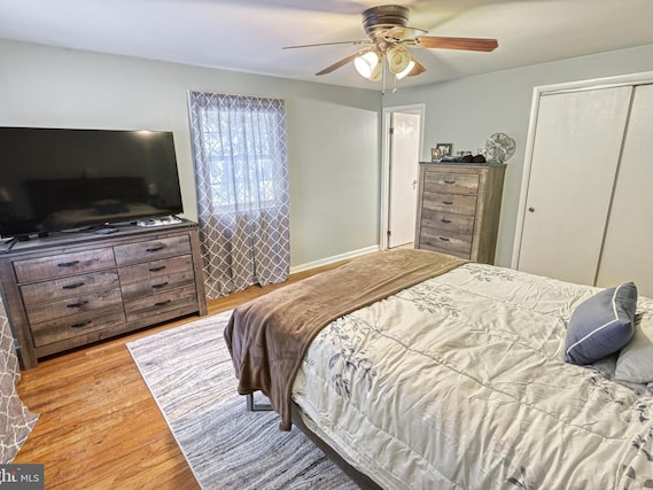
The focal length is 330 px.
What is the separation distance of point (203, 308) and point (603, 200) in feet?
12.5

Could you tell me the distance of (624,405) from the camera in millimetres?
1019

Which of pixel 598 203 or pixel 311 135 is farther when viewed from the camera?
pixel 311 135

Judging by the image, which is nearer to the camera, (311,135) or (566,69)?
(566,69)

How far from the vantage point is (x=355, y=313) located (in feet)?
5.33

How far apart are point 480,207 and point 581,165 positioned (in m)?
0.93

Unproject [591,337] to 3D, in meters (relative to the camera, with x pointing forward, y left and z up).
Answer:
(1.19, -0.97, -0.34)

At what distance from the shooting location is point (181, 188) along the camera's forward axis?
3.26 m

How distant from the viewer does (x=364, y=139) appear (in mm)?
4582

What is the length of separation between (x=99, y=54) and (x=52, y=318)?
2.07 meters

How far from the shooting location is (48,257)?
2366 millimetres

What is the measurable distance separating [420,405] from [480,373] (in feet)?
0.87

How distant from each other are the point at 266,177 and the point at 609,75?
3273 mm

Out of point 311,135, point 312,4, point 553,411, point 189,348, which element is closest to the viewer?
point 553,411

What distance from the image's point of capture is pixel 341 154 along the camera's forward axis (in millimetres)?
4357

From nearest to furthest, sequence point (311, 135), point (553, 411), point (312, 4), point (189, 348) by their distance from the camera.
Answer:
point (553, 411), point (312, 4), point (189, 348), point (311, 135)

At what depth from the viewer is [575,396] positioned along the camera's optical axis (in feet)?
3.47

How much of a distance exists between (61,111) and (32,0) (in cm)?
105

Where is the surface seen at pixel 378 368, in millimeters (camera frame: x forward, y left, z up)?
(1262, -198, -473)

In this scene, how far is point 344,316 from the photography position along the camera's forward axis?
160cm

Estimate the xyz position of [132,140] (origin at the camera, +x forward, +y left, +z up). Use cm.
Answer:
(275, 159, 86)

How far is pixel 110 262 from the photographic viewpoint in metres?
2.62
